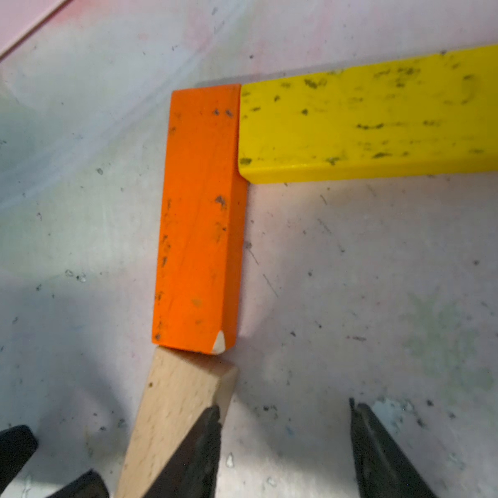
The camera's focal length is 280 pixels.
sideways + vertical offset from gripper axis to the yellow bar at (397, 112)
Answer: Right: 1.3 inches; up: 3.4 inches
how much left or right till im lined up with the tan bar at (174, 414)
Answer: Left: 1.5 inches
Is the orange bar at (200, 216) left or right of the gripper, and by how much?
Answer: Left: 1.1 inches
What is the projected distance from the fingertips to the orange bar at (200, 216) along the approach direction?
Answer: 1.2 inches
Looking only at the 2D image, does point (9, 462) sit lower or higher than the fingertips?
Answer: Lower
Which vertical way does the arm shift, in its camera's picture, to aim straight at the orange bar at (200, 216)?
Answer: Up
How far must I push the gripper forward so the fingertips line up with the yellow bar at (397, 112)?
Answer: 1.1 inches
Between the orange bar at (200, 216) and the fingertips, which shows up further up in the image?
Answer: The orange bar at (200, 216)
